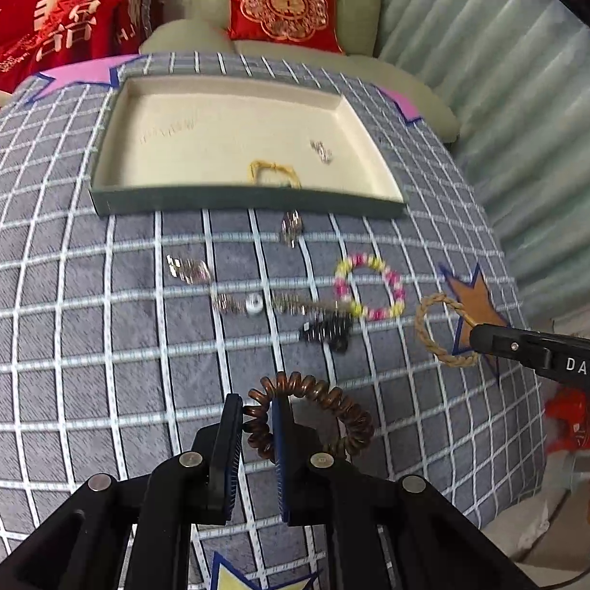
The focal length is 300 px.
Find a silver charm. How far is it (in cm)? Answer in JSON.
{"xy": [194, 272], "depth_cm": 21.8}
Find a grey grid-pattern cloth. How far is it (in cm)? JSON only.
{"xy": [71, 361], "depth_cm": 17.7}
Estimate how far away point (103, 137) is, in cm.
20.0
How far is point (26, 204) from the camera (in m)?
0.198
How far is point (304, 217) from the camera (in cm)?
25.8
